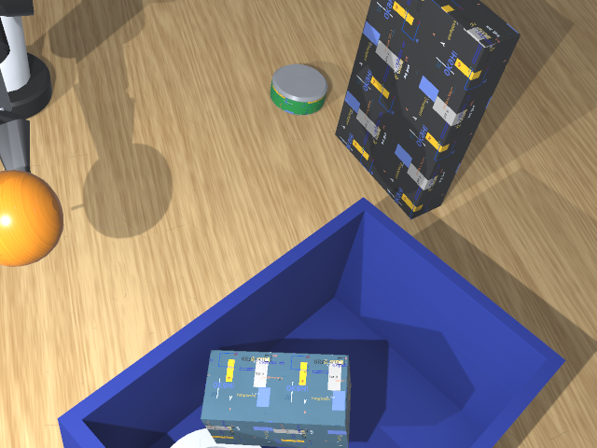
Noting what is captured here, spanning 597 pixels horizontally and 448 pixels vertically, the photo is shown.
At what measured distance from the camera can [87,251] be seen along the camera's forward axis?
89.6cm

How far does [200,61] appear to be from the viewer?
45.45 inches

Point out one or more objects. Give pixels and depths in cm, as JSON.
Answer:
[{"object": "can", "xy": [298, 90], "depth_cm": 109.4}, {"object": "box", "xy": [422, 92], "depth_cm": 89.9}]

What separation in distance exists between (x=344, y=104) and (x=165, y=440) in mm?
527

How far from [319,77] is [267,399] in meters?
0.60

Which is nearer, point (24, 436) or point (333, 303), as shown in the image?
point (24, 436)

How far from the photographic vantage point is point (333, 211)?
1000 millimetres

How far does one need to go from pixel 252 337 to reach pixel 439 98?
360mm

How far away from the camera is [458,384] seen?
0.81 metres

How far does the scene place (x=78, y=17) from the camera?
1176 millimetres

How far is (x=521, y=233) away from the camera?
102.8 centimetres

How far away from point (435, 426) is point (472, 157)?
17.81 inches

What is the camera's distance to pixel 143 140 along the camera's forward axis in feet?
3.37

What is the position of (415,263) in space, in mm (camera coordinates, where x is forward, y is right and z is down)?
(763, 121, 41)

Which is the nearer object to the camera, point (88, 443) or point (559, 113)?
point (88, 443)

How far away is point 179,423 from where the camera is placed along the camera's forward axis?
2.540ft

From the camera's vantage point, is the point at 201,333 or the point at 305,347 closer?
the point at 201,333

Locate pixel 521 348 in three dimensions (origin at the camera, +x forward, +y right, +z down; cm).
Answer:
(71.3, 21.7, 12.1)
